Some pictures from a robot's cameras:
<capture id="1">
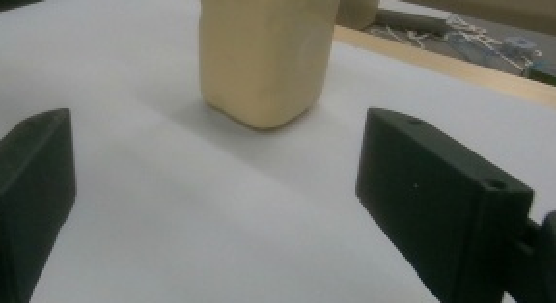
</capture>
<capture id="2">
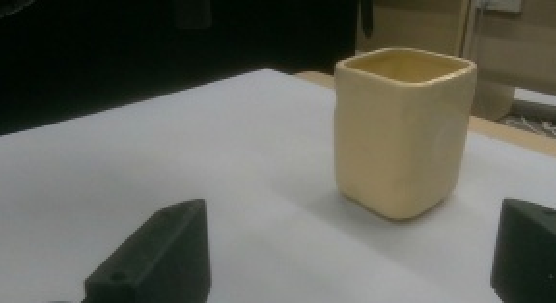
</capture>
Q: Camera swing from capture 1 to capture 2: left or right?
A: left
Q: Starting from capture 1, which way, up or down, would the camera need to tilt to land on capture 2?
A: up
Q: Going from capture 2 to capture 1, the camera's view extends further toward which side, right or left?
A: right
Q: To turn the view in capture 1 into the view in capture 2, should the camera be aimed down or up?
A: up
